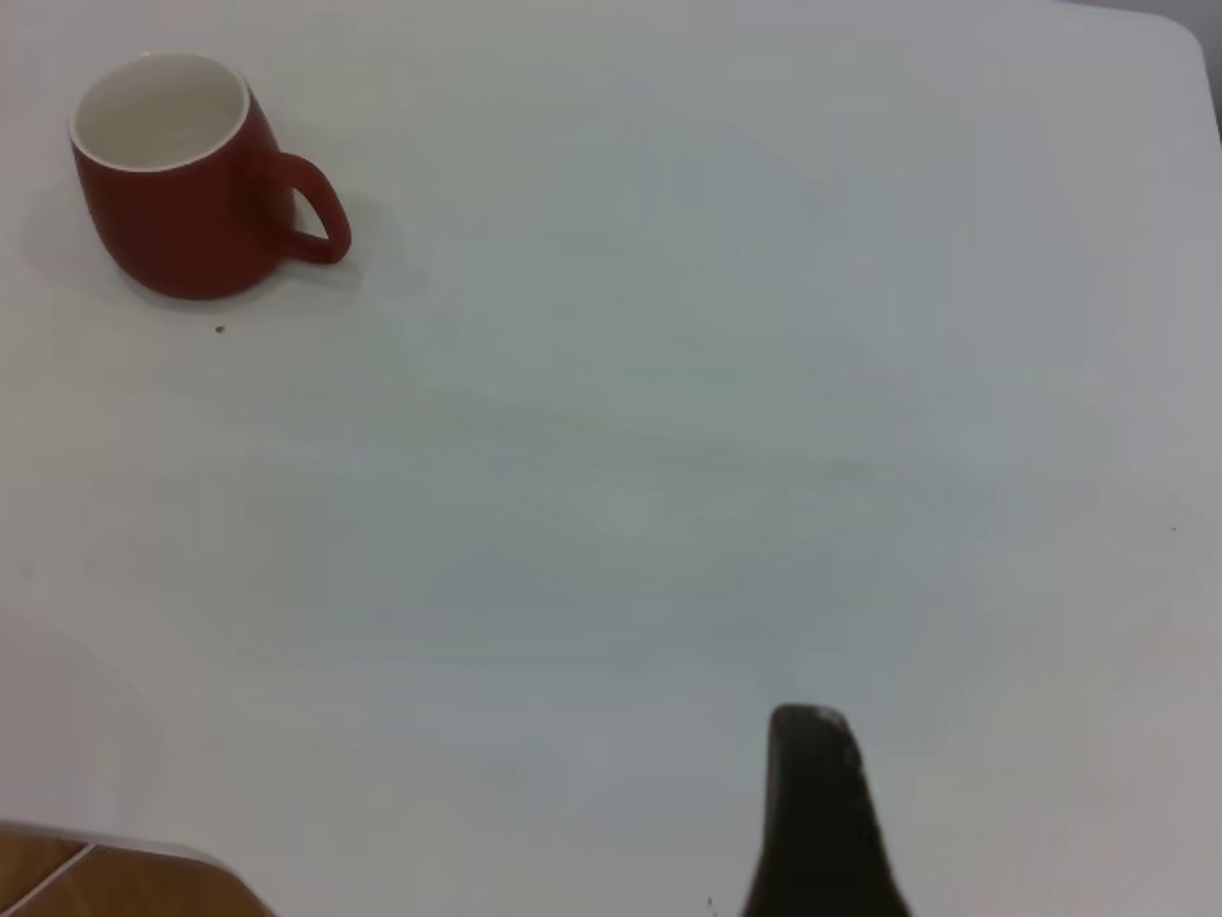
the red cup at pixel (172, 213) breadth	9 centimetres
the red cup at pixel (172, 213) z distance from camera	52 centimetres
